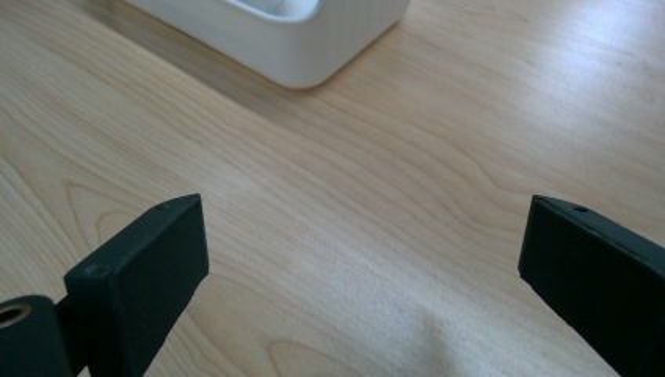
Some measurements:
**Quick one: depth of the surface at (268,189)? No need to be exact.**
Around 7 inches

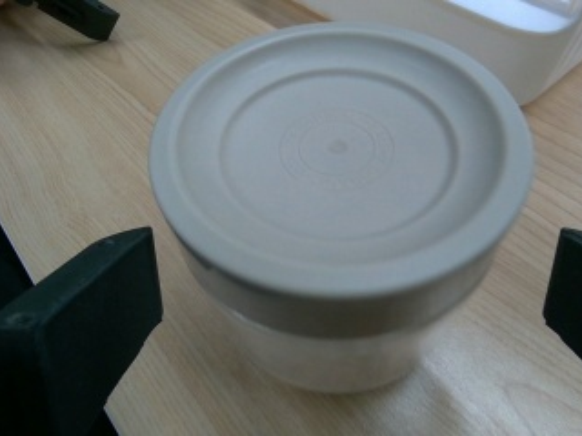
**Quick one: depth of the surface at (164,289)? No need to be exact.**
Around 6 inches

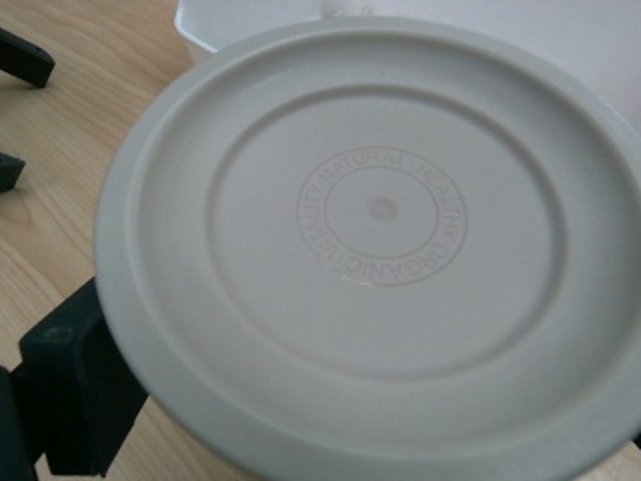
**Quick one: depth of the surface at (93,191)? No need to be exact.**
Around 9 inches

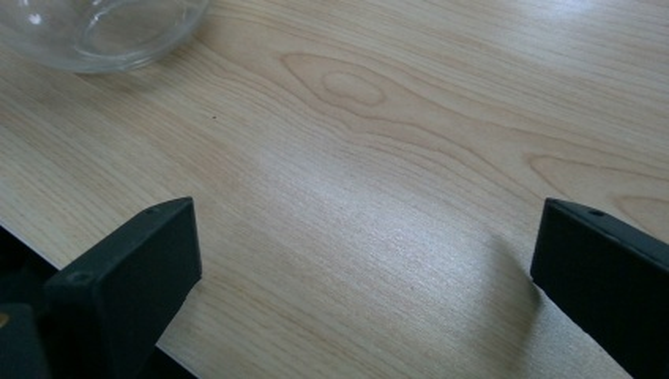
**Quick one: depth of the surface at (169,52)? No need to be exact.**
Around 5 inches

